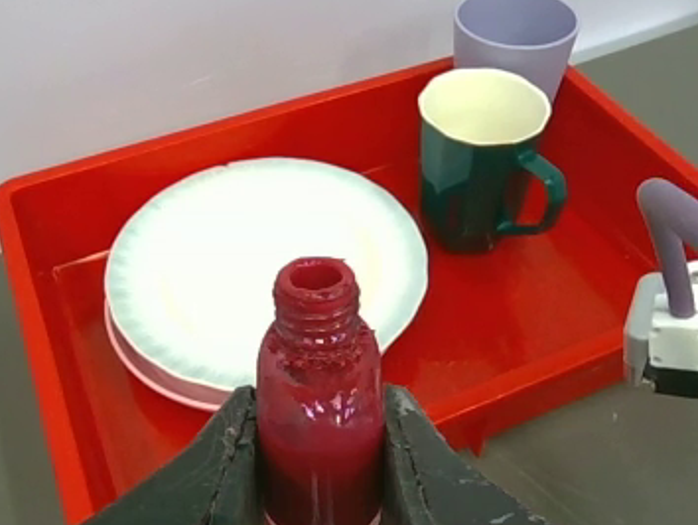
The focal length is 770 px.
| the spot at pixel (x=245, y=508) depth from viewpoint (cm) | 10 |
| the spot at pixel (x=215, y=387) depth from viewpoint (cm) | 43 |
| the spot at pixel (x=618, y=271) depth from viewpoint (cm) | 56 |
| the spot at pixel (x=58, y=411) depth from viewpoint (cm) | 39 |
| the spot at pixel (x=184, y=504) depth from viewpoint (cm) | 9 |
